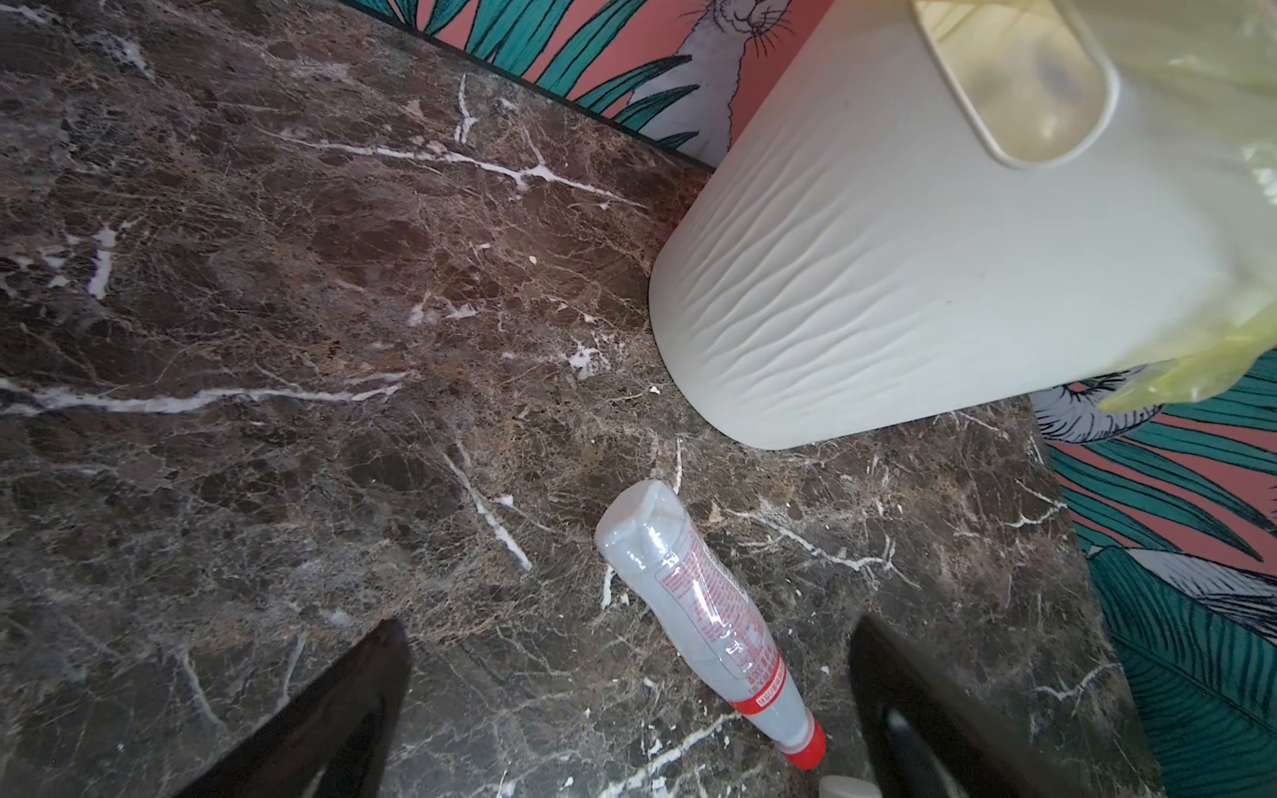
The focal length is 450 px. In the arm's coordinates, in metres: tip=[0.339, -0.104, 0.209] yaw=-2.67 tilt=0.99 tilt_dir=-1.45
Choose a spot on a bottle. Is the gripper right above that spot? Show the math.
Bottle: pixel (649, 541)
Spot straight below the gripper: (468, 622)
Error right in the image ≈ 0.081 m
Error up in the image ≈ 0.037 m
Image right, in the arm's axes = (cos(yaw), sin(yaw)) = (cos(-2.67), sin(-2.67)) = (-0.891, -0.454)
Image up, in the arm's axes = (-sin(yaw), cos(yaw)) = (0.454, -0.891)
Move = error right × image right + error up × image up = 0.081 × (-0.891, -0.454) + 0.037 × (0.454, -0.891) = (-0.055, -0.070) m
Goal = tip + move = (0.339, -0.104) + (-0.055, -0.070) = (0.284, -0.174) m
Length of the move = √((-0.055)² + (-0.070)²) = 0.089 m
Lined up (within 0.02 m)? 0.089 ≥ 0.02, so no
